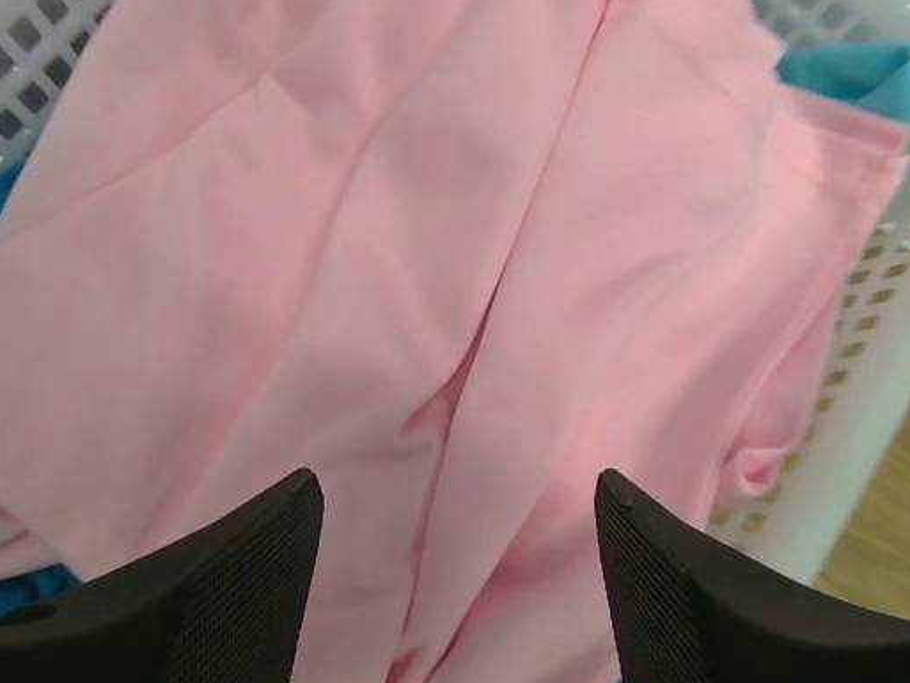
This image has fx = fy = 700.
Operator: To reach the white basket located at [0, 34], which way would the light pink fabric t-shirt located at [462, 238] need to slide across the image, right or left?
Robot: left
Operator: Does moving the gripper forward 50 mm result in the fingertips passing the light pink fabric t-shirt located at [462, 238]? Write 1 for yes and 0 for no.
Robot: 0
